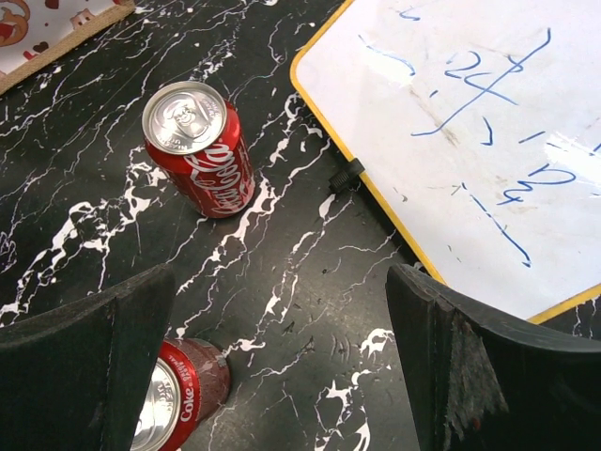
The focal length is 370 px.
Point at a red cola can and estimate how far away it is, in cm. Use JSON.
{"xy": [192, 131], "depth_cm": 23.1}
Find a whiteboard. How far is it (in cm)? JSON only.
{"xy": [464, 102], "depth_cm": 27.8}
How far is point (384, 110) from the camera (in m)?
0.307
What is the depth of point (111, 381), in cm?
9.5
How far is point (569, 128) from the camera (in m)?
0.247
